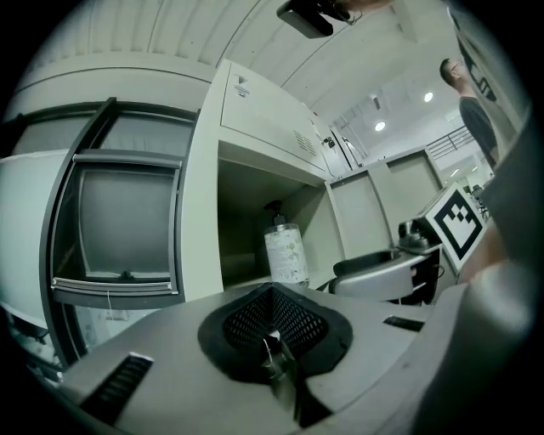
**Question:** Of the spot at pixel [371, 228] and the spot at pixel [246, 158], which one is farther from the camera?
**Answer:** the spot at pixel [371, 228]

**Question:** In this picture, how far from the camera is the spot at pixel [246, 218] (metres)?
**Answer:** 0.567 m

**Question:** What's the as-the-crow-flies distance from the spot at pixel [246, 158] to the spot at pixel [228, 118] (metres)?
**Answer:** 0.070 m

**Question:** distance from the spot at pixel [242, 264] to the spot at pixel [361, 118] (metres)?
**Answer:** 5.698 m

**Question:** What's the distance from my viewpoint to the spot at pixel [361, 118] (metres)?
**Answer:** 3.318 m

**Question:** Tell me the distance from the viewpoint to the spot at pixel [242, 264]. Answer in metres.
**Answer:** 0.510 m

